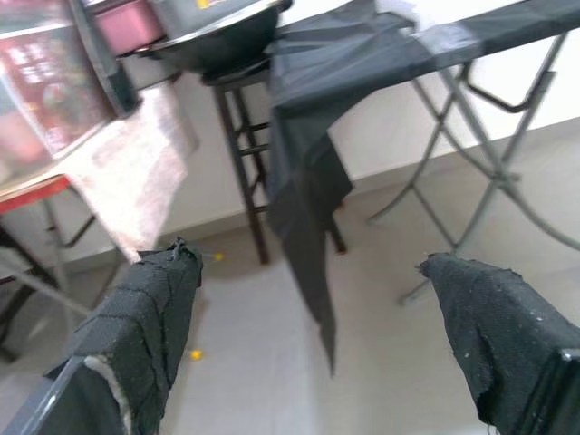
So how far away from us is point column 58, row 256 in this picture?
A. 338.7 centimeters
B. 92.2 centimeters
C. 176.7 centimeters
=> B
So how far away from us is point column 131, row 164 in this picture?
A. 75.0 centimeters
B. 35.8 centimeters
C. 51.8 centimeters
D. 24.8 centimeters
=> A
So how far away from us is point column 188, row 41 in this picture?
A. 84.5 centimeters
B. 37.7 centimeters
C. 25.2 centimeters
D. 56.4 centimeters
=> A
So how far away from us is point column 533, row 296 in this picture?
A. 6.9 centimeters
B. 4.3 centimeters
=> A
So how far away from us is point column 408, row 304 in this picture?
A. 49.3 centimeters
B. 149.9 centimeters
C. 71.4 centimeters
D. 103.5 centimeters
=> D
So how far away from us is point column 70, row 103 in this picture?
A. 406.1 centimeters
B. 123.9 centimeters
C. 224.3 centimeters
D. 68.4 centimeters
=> D
